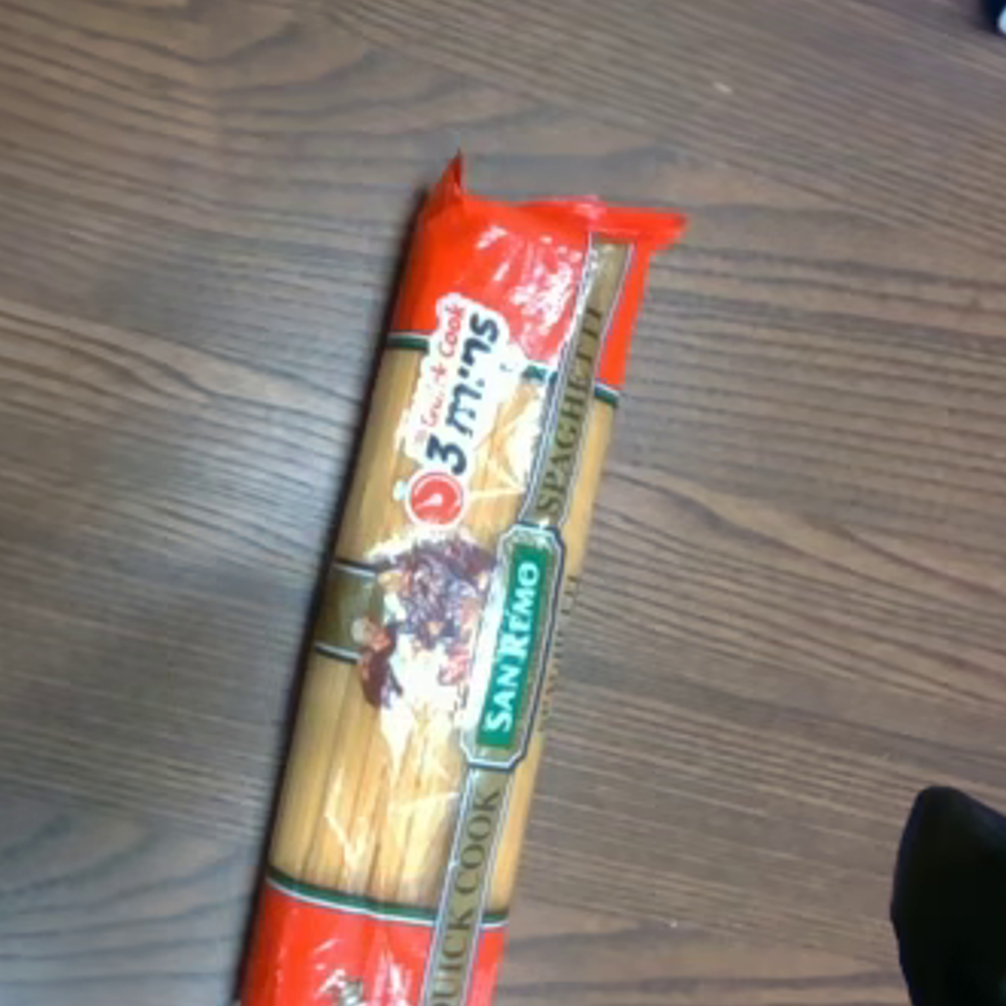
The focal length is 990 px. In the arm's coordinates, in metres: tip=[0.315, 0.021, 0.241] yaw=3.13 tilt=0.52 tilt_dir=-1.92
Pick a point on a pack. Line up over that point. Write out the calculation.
Pack: at (452, 611)
Where the gripper would land: (226, 609)
Gap right in the picture ≈ 0.070 m
Gap up in the picture ≈ 0.003 m
Picture right, in the arm's axes = (cos(yaw), sin(yaw)) = (cos(3.13), sin(3.13)) = (-1.000, 0.012)
Picture up, in the arm's axes = (-sin(yaw), cos(yaw)) = (-0.012, -1.000)
Move = gap right · picture right + gap up · picture up = 0.070 · (-1.000, 0.012) + 0.003 · (-0.012, -1.000) = (-0.070, -0.002) m
Goal = tip + move = (0.315, 0.021) + (-0.070, -0.002) = (0.245, 0.019) m
Distance to move = √((-0.070)² + (-0.002)²) = 0.070 m
Lined up before the move (within 0.02 m)? 0.070 ≥ 0.02, so no
